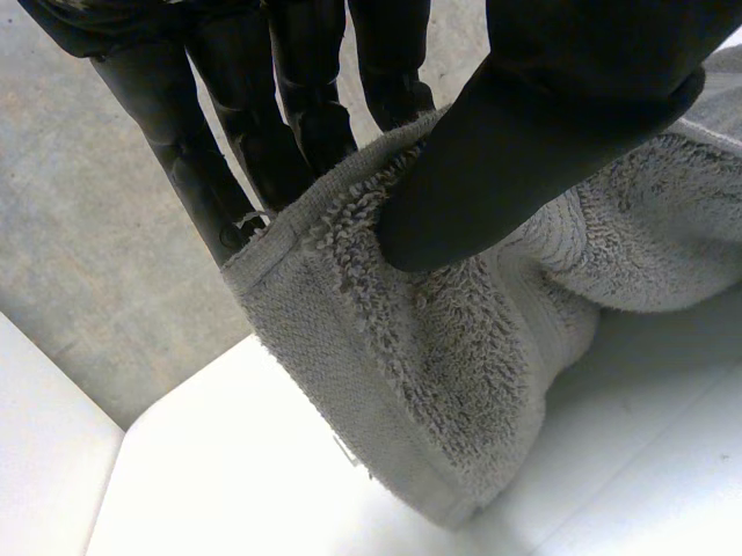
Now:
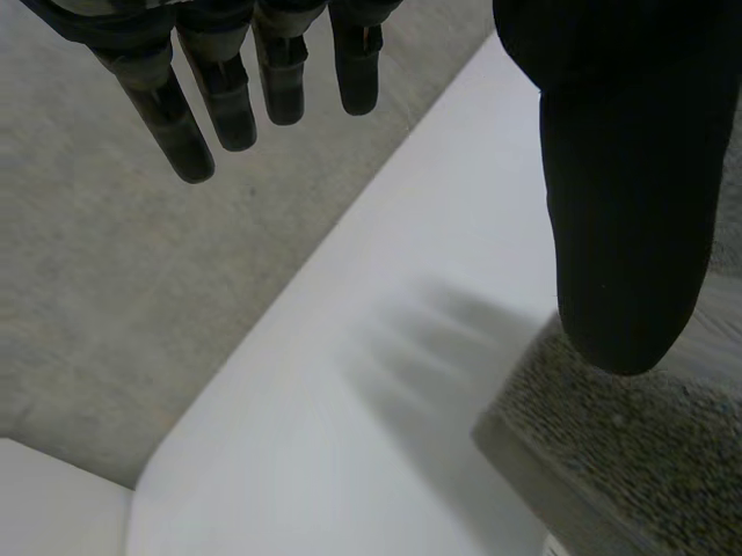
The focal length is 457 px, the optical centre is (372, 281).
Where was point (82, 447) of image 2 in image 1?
[98, 386]
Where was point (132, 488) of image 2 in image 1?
[126, 430]
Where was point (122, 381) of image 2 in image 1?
[145, 344]
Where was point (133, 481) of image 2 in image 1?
[128, 426]
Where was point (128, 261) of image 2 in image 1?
[180, 255]
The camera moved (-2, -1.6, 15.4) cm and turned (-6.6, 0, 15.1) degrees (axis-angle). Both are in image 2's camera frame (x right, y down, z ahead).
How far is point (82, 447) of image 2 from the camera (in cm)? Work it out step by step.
Same point in image 1: (98, 386)
Lens distortion: small
With the camera's turn undone = (98, 386) rotated by (6.6, 0, -15.1) degrees = (135, 398)
Shift in x = 135 - 82 = 53 px
Pixels from centre = 135 - 372 = -237 px
Depth = (focal length * move right - pixels from centre * move ahead) / shift = (457 * (-2) - (-237) * 15.4) / 53 = (-914 - (-3649.8)) / 53 = 2735.8 / 53 = 51.6 cm
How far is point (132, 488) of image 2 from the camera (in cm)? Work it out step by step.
Same point in image 1: (126, 430)
Lens distortion: small
With the camera's turn undone = (126, 430) rotated by (6.6, 0, -15.1) degrees = (174, 430)
Shift in y = 430 - 488 = -58 px
Pixels from centre = 430 - 281 = 149 px
Depth = (focal length * move down - pixels from centre * move ahead) / shift = (457 * (-1.6) - 149 * 15.4) / (-58) = (-731.2 - 2294.6) / (-58) = -3025.8 / (-58) = 52.2 cm
